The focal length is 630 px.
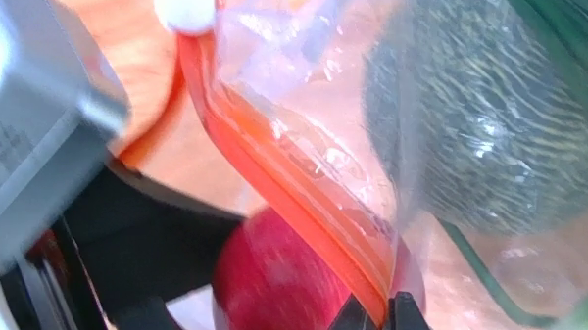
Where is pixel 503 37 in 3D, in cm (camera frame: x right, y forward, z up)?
(6.0, 17.8, 3.6)

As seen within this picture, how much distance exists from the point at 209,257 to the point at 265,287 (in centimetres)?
3.2

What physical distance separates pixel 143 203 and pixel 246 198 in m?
0.22

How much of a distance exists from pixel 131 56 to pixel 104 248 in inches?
12.18

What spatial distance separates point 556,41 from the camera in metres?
0.17

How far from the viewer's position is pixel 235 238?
235mm

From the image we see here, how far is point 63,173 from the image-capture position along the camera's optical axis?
0.406ft

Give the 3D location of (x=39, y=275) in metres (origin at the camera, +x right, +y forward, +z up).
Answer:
(-0.062, 0.163, -0.028)

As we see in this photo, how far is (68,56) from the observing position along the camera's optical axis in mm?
119

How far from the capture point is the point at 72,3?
1.750 ft

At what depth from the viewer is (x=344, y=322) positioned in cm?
12.0

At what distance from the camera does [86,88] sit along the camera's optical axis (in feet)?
0.38

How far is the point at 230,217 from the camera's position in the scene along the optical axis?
0.786 feet

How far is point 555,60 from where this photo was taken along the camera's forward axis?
17.6cm

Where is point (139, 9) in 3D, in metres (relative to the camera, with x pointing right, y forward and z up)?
(-0.109, 0.490, 0.111)
